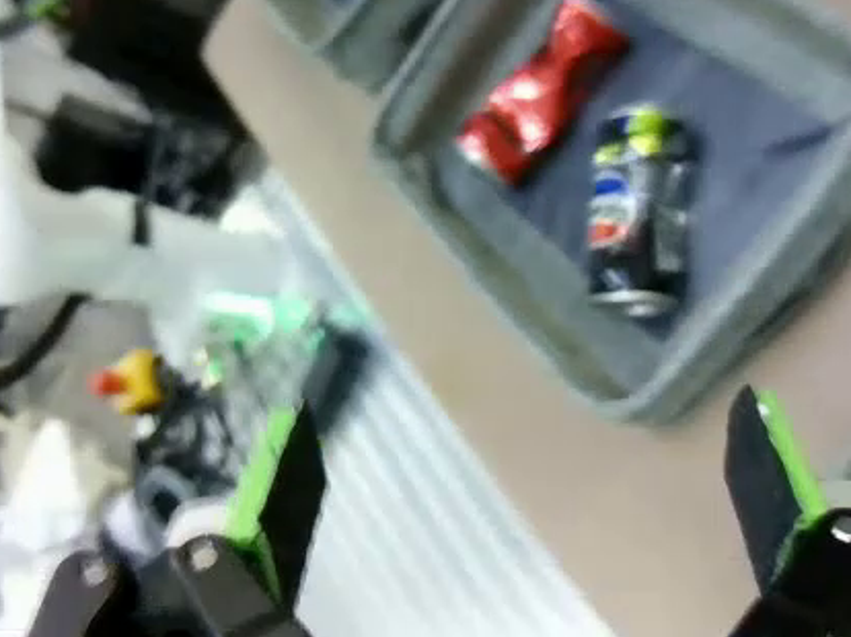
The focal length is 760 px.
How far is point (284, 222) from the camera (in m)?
0.93
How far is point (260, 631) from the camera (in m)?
0.08
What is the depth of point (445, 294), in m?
0.54
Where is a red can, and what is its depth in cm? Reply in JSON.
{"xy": [527, 114], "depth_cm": 47.7}
